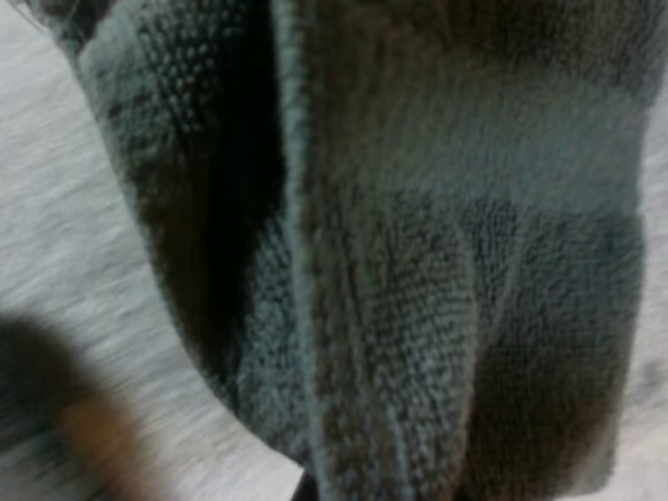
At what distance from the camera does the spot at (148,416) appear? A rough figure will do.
about 186 mm

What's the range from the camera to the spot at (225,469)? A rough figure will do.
about 190 mm

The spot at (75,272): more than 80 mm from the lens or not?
yep

